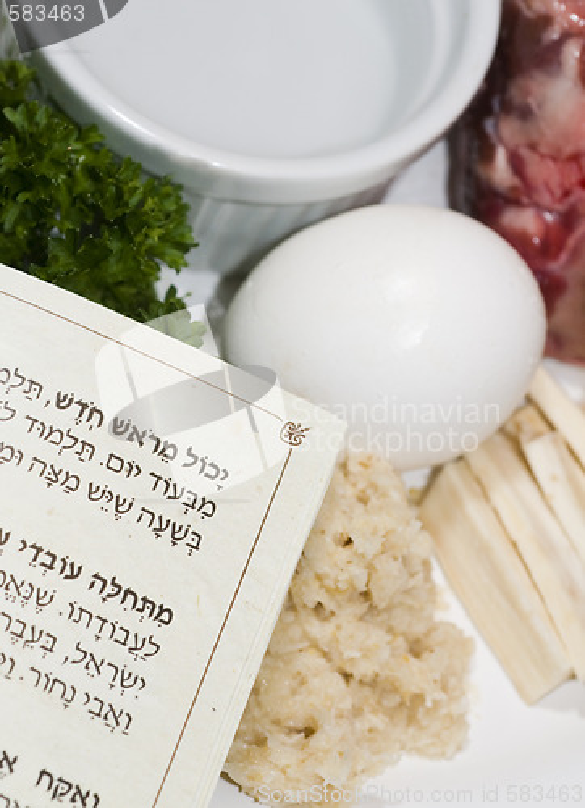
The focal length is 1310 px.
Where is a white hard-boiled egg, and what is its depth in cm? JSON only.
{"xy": [395, 328], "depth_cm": 22.8}
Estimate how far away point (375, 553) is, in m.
0.219
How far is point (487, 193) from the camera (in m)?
0.264
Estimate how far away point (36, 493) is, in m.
0.188
